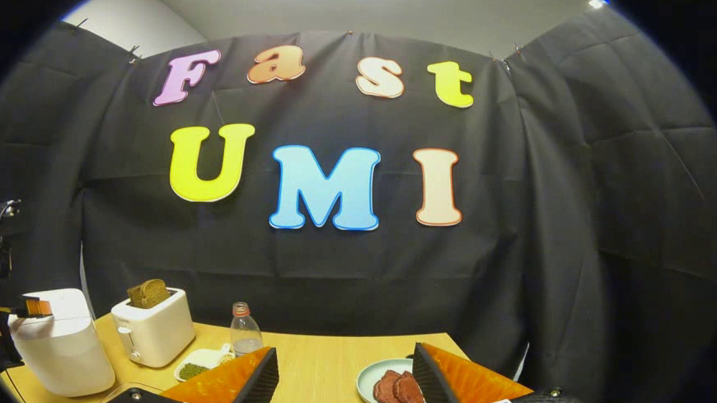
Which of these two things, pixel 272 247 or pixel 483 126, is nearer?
pixel 272 247

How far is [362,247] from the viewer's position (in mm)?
891

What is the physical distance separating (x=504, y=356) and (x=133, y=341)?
3.816ft

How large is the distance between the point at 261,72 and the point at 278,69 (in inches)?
2.97

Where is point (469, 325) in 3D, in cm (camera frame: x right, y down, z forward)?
(43.2, 51.1, 84.2)

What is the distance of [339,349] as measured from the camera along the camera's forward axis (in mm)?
612

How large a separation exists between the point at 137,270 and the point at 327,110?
1.058m

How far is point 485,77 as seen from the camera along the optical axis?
109.6 centimetres

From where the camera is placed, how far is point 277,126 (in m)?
0.942

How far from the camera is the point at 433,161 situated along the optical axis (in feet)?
3.189

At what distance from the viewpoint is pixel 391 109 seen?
101.5cm

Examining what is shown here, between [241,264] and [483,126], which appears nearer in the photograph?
[241,264]

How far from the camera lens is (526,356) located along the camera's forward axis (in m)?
0.649

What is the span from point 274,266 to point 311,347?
34.8 cm

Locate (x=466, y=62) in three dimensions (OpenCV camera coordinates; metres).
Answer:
(0.564, -0.852, 1.132)

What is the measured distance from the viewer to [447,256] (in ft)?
2.952
